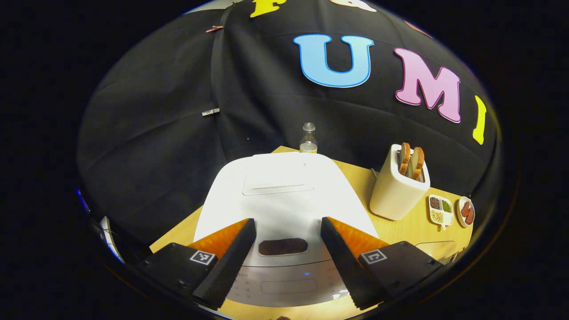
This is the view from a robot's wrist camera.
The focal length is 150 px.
pixel 329,142 range from camera: 59.3 cm
pixel 200,151 distance from viewpoint: 70.4 cm
pixel 379,183 camera distance: 35.7 cm
pixel 357,71 distance from lens: 36.9 cm
spatial distance pixel 197,85 to pixel 252,96: 33.3 cm
pixel 252,96 z distance from camera: 61.7 cm
camera depth of pixel 197,85: 53.3 cm
direct distance pixel 379,183–pixel 200,151: 85.8 cm
